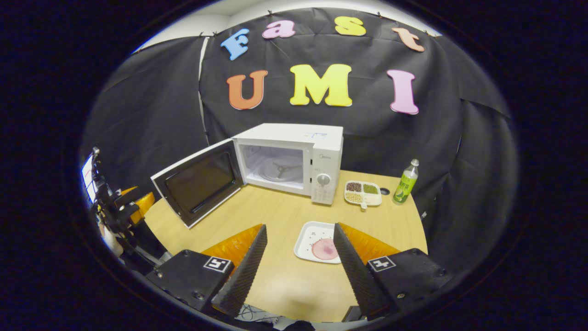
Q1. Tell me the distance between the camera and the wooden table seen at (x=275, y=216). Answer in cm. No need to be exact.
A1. 50 cm.

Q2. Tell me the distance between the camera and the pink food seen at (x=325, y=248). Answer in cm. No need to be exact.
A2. 36 cm.

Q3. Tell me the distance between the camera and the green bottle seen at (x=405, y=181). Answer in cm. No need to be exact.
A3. 44 cm.

